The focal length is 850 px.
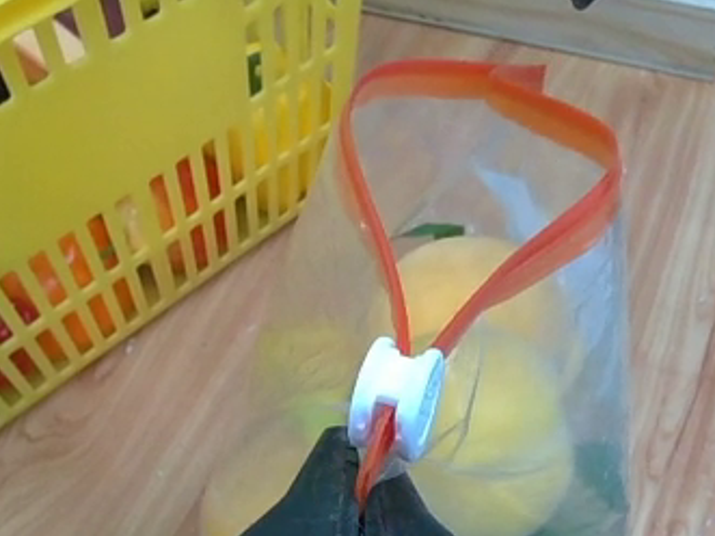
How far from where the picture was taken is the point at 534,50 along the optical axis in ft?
1.942

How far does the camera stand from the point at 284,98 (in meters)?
0.416

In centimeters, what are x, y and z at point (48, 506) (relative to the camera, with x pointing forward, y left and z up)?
(40.6, 15.2, -11.7)

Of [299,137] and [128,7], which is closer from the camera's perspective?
[128,7]

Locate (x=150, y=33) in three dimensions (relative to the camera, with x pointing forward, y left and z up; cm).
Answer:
(32.8, 7.8, 8.8)

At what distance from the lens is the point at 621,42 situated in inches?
22.38

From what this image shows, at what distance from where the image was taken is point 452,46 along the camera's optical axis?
599mm

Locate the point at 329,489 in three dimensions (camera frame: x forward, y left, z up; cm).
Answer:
(11.3, 0.4, -3.0)

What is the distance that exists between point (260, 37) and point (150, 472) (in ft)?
0.701

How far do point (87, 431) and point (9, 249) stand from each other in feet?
0.408

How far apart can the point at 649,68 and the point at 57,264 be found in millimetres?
406

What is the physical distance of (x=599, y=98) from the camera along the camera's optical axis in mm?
561

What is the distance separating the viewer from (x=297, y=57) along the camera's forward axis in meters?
0.402

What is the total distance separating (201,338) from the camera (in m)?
0.462

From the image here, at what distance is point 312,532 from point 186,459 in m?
0.339

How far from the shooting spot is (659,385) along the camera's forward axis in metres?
0.430

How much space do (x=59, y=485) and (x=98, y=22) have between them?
22.8cm

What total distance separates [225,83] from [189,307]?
0.147m

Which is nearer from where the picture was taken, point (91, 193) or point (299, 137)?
point (91, 193)

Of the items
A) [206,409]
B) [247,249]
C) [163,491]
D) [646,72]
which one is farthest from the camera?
[646,72]

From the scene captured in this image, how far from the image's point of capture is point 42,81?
308 mm

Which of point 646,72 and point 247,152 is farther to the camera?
point 646,72

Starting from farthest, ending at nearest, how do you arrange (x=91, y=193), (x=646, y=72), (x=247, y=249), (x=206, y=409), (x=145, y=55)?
(x=646, y=72), (x=247, y=249), (x=206, y=409), (x=91, y=193), (x=145, y=55)
